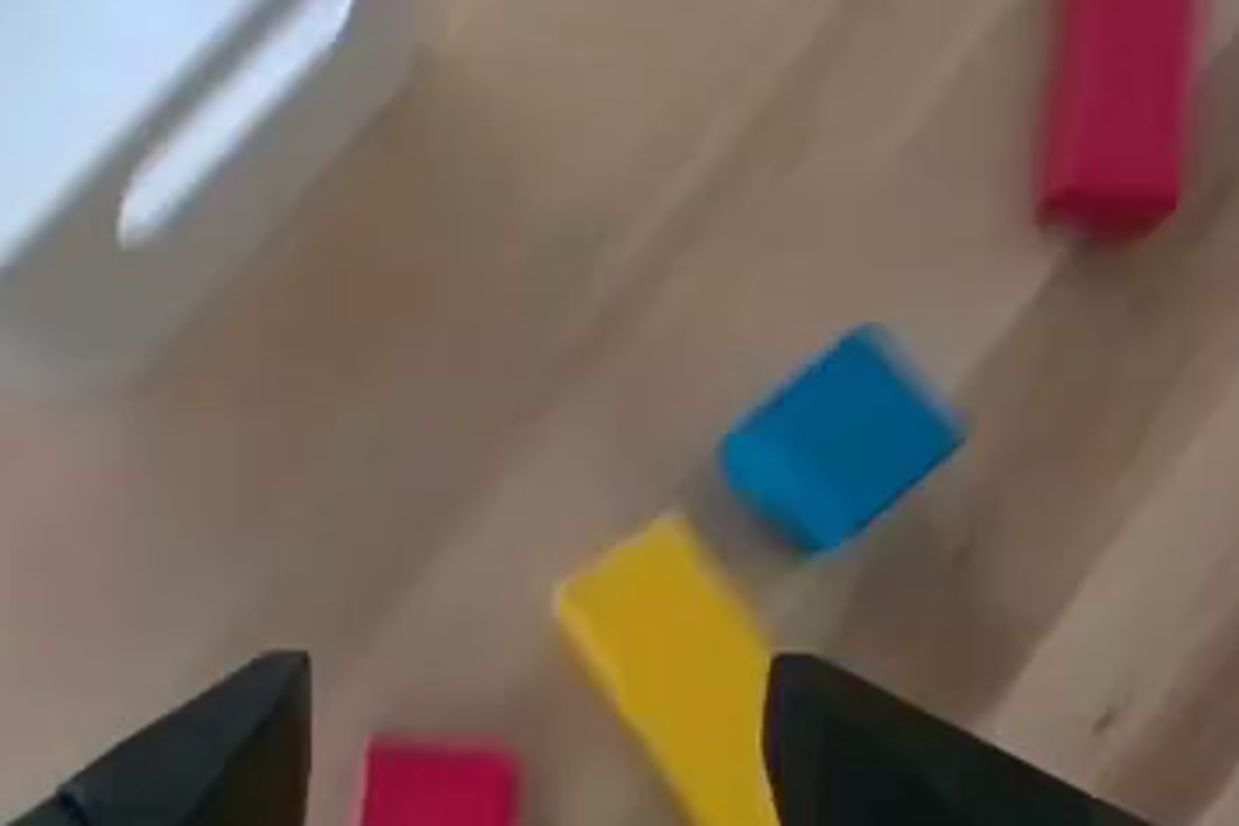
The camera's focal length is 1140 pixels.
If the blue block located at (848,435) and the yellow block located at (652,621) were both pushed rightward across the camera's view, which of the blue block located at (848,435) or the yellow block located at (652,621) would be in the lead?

the blue block

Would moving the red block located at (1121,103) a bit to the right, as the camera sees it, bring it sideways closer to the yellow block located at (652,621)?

no

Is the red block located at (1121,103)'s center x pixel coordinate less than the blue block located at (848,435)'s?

no

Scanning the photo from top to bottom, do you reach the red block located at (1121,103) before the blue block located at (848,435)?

yes

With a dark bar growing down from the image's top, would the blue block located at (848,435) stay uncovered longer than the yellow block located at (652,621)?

no

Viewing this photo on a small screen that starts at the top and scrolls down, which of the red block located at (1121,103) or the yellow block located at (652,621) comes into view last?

the yellow block

